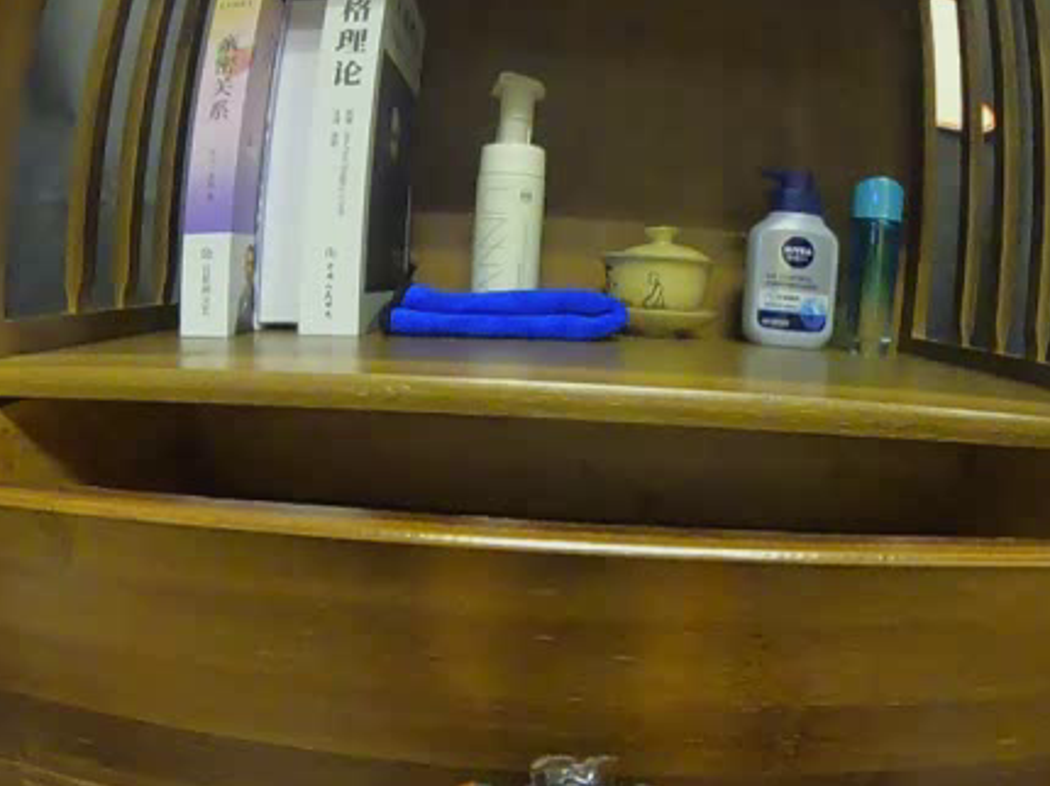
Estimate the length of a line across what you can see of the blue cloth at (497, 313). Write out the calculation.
Real size ~ 12.9 cm
Opposite edges: (389, 310), (626, 317)
Apparent size = sqrt((626 - 389)**2 + (317 - 310)**2) = 237 px
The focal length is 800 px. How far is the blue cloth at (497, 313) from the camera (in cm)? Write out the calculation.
Distance from the camera = focal length * real size / apparent size = 800 * 12.9 / 237 = 43.5 cm
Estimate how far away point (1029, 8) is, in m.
0.336
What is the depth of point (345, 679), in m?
0.143
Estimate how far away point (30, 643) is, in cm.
14.2
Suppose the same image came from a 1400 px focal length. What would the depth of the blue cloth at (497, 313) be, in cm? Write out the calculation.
Distance from the camera = focal length * real size / apparent size = 1400 * 12.9 / 237 = 76.2 cm
